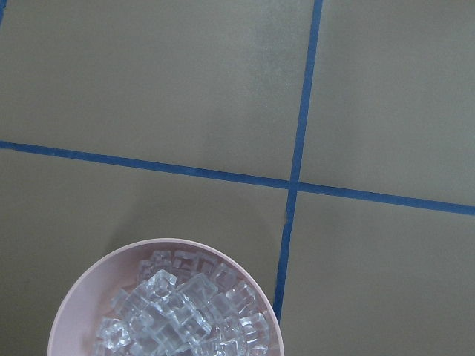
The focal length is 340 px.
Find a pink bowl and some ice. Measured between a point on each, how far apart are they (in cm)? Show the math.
Pink bowl: at (84, 304), depth ≈ 32.2 cm
Ice: at (225, 276), depth ≈ 32.7 cm
Difference across the image ≈ 13.4 cm
Depth difference = 32.7 - 32.2 = 0.5 cm
Distance = sqrt(difference across the image^2 + depth difference^2) = sqrt(13.4^2 + 0.5^2) = 13.4 cm
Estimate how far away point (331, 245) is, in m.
0.385
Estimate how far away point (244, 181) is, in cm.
39.9
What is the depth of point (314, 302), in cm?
37.8
